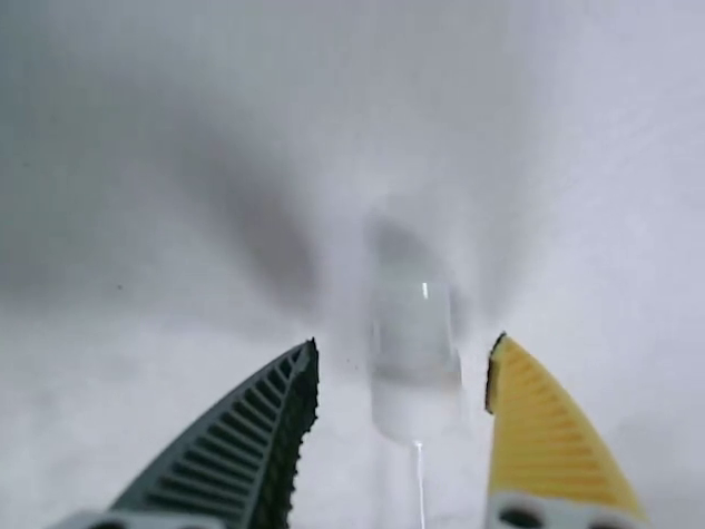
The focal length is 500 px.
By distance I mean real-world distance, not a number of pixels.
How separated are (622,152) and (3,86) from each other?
0.486ft

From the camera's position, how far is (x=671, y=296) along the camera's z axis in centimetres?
14.3

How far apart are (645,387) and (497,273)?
0.207 ft

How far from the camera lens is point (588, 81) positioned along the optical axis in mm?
119

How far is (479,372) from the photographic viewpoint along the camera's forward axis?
0.152m

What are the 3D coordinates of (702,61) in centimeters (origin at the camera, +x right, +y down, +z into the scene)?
(8.1, -4.7, 11.7)

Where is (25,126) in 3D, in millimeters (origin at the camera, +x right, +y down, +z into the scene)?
(-77, -33, 119)

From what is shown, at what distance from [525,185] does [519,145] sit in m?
0.011

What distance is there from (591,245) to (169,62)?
0.115 meters

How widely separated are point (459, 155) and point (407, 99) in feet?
0.062

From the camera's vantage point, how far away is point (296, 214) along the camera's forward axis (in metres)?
0.129

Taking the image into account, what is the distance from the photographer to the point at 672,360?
0.151 metres

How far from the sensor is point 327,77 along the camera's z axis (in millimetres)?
117

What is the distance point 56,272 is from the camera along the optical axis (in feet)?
0.442

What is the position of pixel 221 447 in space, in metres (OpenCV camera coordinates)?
(-0.024, 0.033, 0.091)

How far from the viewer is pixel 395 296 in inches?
5.50

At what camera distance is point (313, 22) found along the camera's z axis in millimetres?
112
